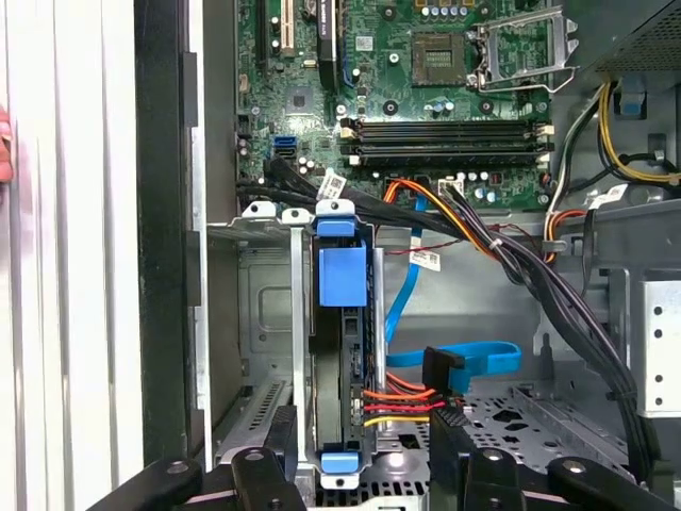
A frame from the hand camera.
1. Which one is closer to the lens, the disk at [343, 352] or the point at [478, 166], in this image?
The disk at [343, 352].
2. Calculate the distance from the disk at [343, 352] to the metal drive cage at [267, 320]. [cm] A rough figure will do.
16 cm.
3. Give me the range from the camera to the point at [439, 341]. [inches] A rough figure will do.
14 in.
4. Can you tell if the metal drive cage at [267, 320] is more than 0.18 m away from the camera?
Yes.
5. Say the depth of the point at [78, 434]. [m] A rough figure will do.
0.35 m.
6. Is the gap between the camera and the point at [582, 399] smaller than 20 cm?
No.
